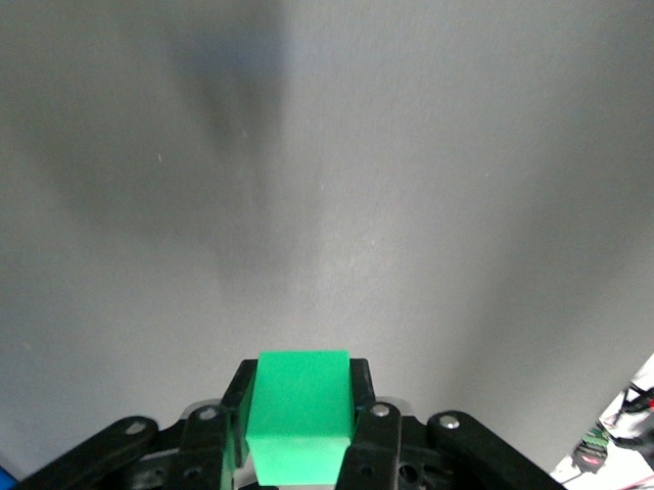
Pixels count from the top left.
> What's the range from the camera to the green cube @ [301, 413]?
Around 4.9in.
> Which sits further from the lens, the point at [222, 53] or the point at [456, 256]?
The point at [456, 256], by depth.
> Determine the distance from the point at [572, 16] to the green cube @ [301, 413].
Estimated: 8.5in.
> How far back from the lens is the point at [507, 470]?
About 3.5in from the camera.
> Please give distance of the point at [130, 174] from the point at [83, 229].
Roughly 1.9in.
> Guess how far the point at [572, 16] is from the lens.
That's 7.4in.
> Nearer to camera: the point at [390, 409], or the point at [130, 174]?
The point at [390, 409] is nearer.
